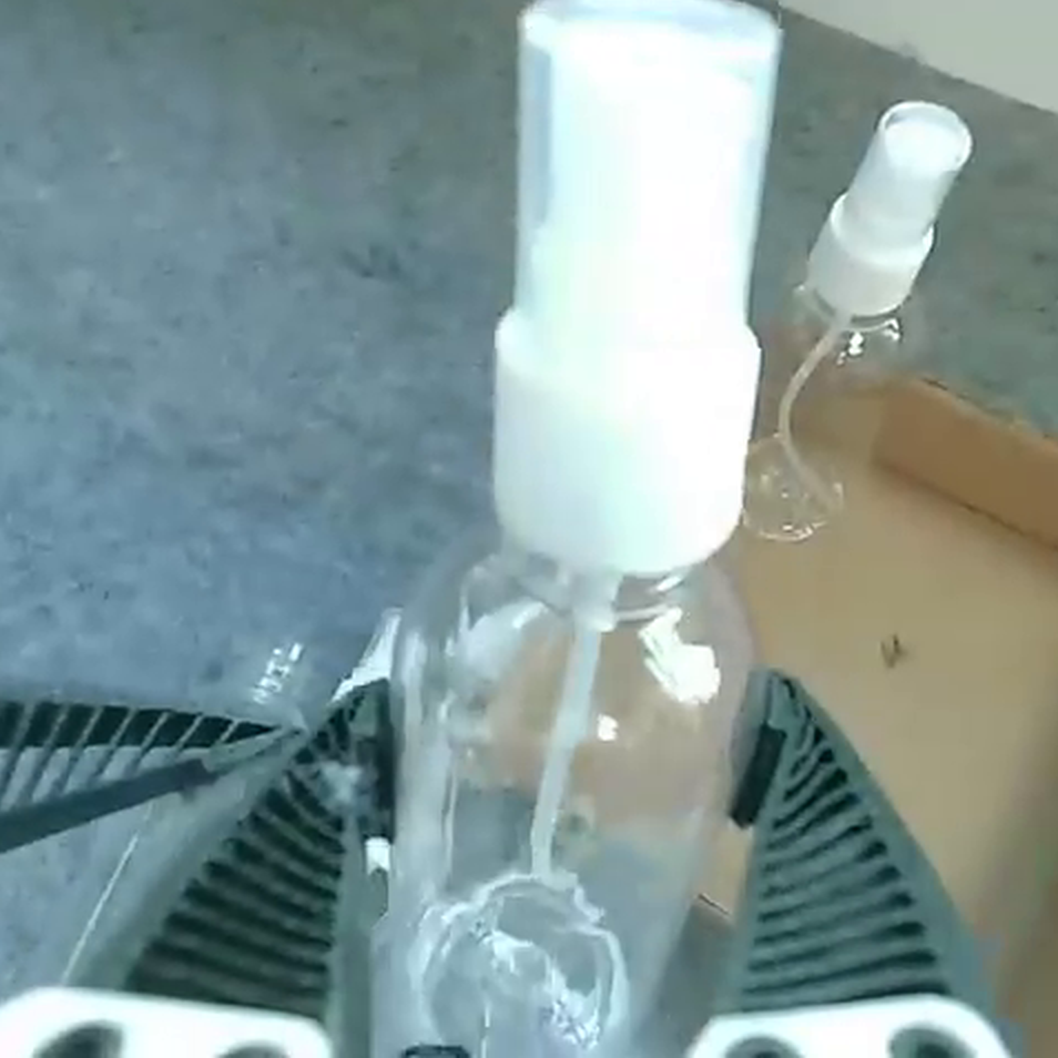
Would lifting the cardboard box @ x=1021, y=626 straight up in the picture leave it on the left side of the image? no
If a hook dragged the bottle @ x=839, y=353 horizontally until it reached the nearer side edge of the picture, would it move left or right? right
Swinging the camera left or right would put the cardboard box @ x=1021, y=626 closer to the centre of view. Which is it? right
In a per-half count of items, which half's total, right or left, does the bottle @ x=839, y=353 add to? right
